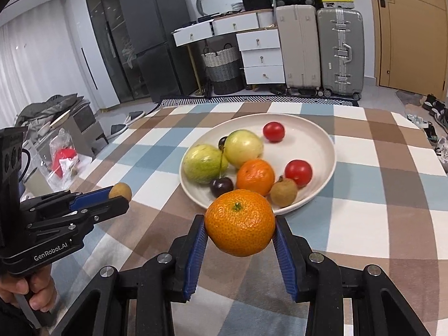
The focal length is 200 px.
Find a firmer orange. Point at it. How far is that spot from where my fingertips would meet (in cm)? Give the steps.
Where the fingertips would meet: pixel (241, 227), depth ~ 12.9 cm
Firmer orange: pixel (239, 220), depth ~ 10.2 cm
Forward = object depth - fingertip depth = 10.2 - 12.9 = -2.7 cm
Right of the fingertips ~ -0.1 cm
Down from the fingertips ~ -1.1 cm
Straight-line distance = sqrt(forward**2 + right**2 + down**2) = sqrt((-2.7)**2 + (-0.1)**2 + (-1.1)**2) = 2.9 cm
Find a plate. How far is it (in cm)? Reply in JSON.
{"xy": [306, 141], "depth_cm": 26.7}
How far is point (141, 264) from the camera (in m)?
0.179
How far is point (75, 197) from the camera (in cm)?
15.8
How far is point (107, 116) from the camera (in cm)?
243.8
